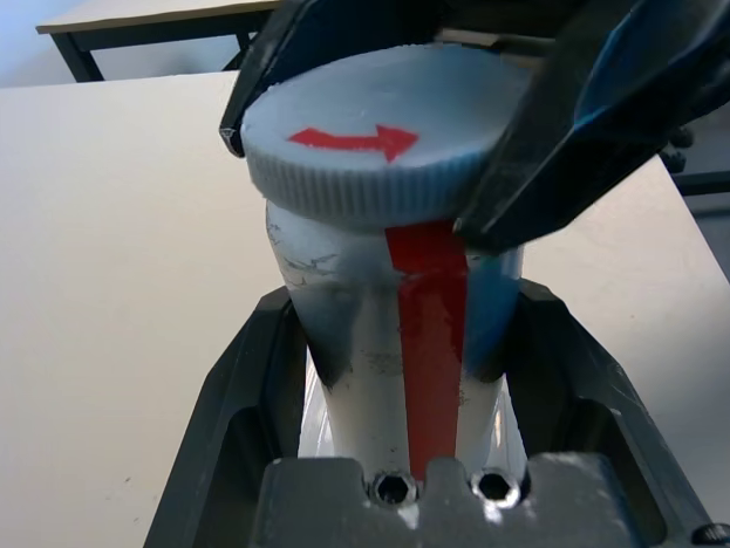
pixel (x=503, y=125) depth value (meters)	0.08
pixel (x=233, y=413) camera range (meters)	0.09
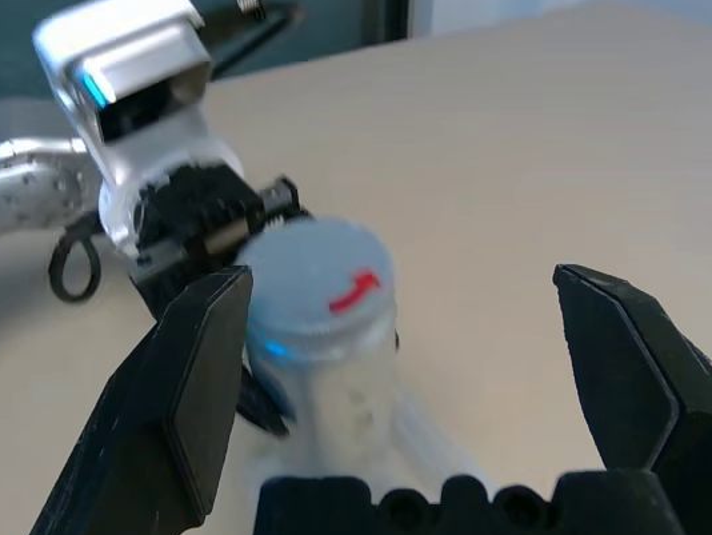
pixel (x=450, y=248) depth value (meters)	0.48
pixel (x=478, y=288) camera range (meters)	0.44
